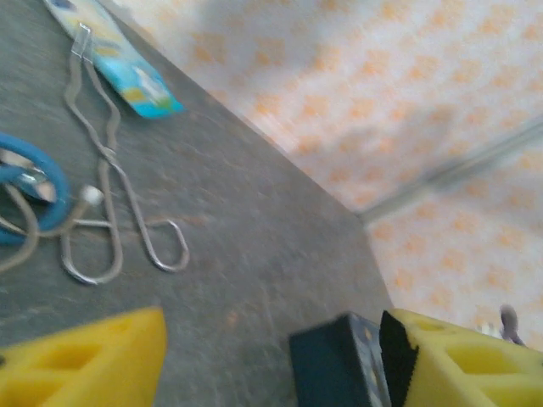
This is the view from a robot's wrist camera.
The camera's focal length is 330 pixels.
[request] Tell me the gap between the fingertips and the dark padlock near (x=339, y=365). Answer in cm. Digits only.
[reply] 25.9
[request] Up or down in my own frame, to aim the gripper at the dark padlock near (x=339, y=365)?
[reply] down
